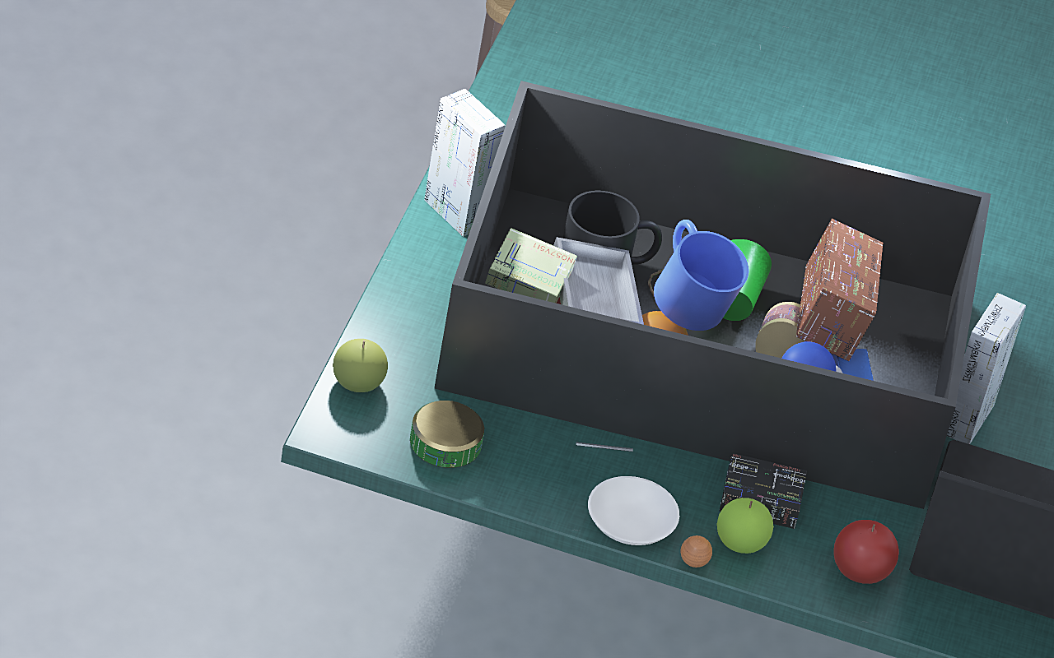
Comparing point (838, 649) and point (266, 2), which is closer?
point (838, 649)

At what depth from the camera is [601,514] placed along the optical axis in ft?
13.44

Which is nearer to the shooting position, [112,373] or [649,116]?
[649,116]

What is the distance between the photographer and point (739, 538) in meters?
4.06

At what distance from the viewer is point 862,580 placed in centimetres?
405.7

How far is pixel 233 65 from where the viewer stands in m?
5.74

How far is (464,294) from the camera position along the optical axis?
411.6cm

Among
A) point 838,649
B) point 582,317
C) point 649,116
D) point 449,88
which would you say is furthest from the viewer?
point 449,88

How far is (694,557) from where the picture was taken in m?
4.04

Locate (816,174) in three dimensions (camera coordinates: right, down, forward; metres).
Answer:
(0.360, -0.192, 4.393)

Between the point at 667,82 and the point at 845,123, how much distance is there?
243mm

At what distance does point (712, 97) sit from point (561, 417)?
2.230ft

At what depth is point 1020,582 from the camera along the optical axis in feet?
13.27

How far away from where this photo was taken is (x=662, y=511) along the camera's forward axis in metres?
4.11

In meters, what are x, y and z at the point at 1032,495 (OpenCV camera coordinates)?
(0.603, 0.199, 4.216)

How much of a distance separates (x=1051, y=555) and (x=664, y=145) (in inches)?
30.47

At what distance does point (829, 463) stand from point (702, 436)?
0.15m
